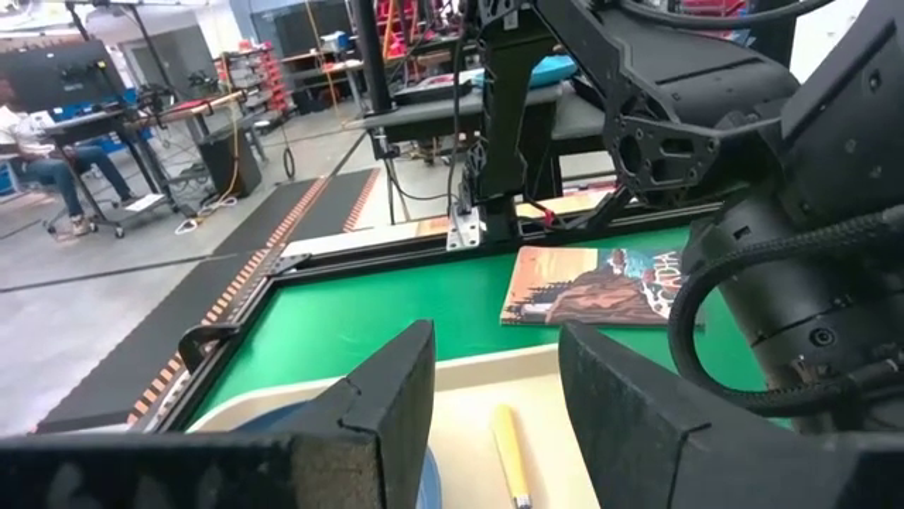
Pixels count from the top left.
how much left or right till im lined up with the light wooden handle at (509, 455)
3cm to the right

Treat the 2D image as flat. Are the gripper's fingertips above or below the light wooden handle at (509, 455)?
above

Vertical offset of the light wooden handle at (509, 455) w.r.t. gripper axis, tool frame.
22cm down

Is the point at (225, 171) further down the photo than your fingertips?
no

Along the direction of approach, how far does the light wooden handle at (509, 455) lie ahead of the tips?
19cm

